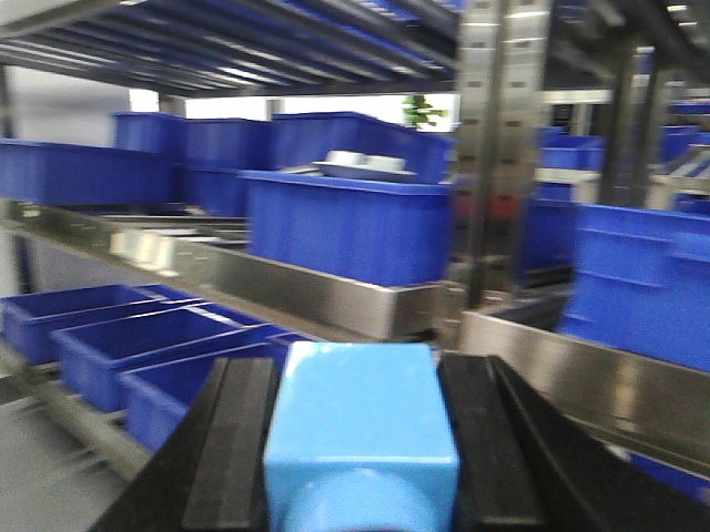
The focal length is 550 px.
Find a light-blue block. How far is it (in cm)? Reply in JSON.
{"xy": [361, 457], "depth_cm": 8.5}
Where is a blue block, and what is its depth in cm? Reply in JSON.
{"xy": [346, 227], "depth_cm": 85.5}
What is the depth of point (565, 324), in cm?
65.7
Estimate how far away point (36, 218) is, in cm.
138.9
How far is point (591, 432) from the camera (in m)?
0.58
